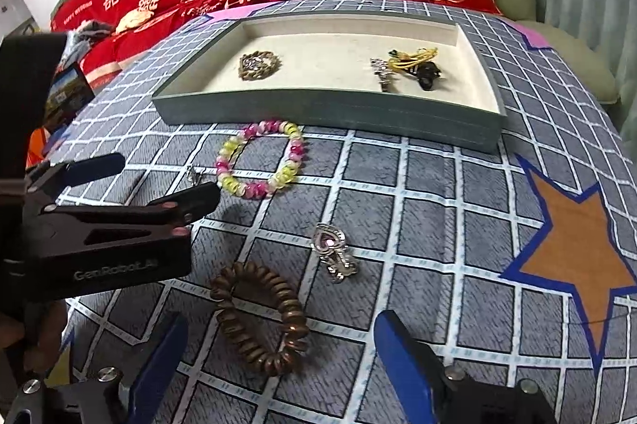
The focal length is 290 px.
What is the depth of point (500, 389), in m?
0.061
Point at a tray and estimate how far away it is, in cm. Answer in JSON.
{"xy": [197, 95], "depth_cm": 21.0}
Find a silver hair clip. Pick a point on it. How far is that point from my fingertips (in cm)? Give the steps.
Where the fingertips would meet: at (282, 320), depth ≈ 12.9 cm
Silver hair clip: at (330, 244), depth ≈ 15.0 cm
Ahead = object depth − fingertip depth = 15.0 − 12.9 = 2.1 cm
Right of the fingertips ≈ 2.5 cm
Down from the fingertips ≈ -3.4 cm
Total distance = √(ahead² + right² + down²) = √(2.1² + 2.5² + (-3.4)²) = 4.7 cm
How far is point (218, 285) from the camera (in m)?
0.148
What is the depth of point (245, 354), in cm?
12.9
